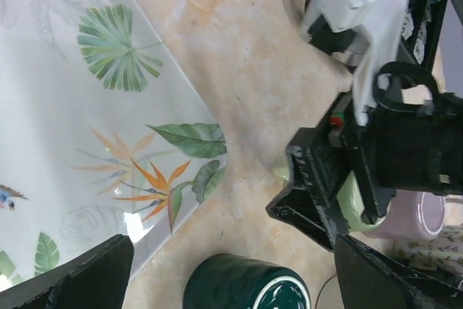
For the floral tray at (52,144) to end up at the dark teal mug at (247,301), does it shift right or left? right
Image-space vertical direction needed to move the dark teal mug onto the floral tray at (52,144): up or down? up
